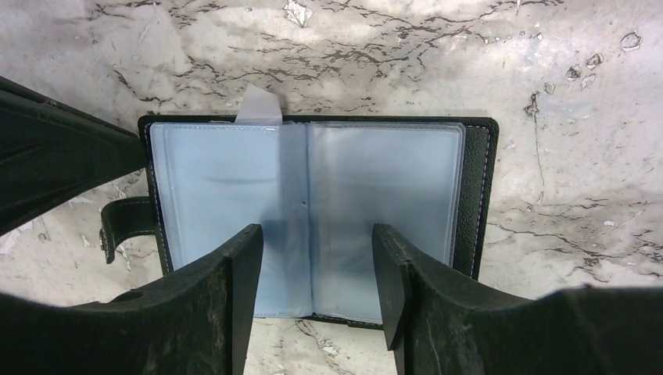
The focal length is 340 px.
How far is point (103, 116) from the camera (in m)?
0.17
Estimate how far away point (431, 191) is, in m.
0.14
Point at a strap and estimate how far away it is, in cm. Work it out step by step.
Location: (127, 215)
Opposite edges: (100, 235), (155, 221)
Span in the image = √((155 − 100)² + (235 − 221)²) = 57 px
Actual span ≈ 2.8 cm
Depth = focal length × actual span / span in the image = 340 × 2.8 / 57 = 16.7 cm
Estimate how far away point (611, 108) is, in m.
0.12
